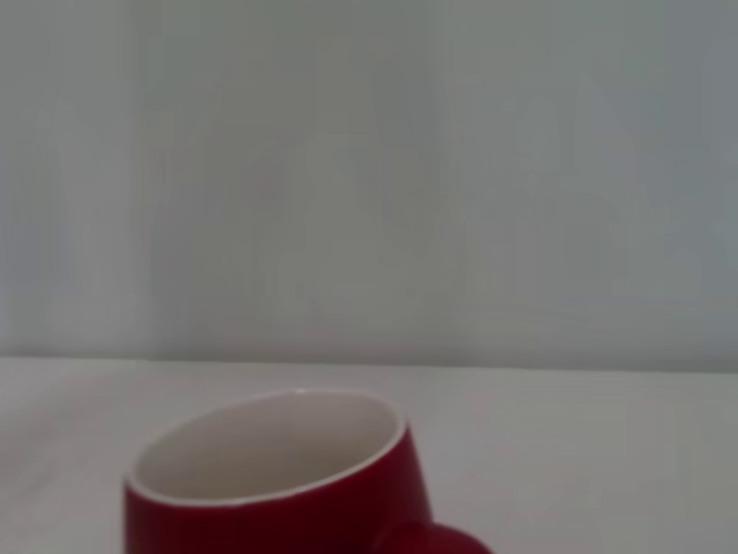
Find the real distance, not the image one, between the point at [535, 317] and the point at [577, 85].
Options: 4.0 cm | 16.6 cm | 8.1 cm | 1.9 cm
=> 16.6 cm
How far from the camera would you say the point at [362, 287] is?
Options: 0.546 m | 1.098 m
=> 0.546 m
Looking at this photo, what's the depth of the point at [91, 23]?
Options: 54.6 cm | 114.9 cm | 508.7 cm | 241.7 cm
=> 54.6 cm
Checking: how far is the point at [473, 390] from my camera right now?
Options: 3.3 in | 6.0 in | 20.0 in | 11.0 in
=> 20.0 in
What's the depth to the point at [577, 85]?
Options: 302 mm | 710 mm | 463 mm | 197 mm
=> 463 mm
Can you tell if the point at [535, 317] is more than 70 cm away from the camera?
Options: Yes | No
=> No
